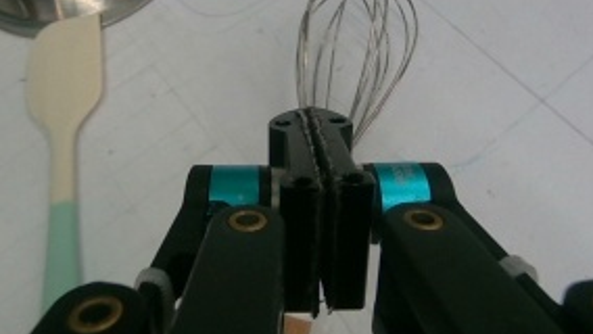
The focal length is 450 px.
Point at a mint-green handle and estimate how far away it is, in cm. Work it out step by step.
Position in the image: (63, 236)
Opposite edges: (46, 254), (81, 257)
Size in the image = sqrt((81 - 46)^2 + (257 - 254)^2) = 35 px
Actual size ≈ 1.5 cm
Distance from the camera = focal length * actual size / size in the image = 450 * 1.5 / 35 = 19.3 cm
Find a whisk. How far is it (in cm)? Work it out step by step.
Position in the image: (358, 28)
Opposite edges: (304, 14), (399, 78)
Size in the image = sqrt((399 - 304)^2 + (78 - 14)^2) = 115 px
Actual size ≈ 5.9 cm
Distance from the camera = focal length * actual size / size in the image = 450 * 5.9 / 115 = 23.1 cm
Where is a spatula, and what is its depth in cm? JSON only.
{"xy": [63, 84], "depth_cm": 23.1}
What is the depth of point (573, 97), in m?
0.204
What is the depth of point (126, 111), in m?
0.225
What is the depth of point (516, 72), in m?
0.212
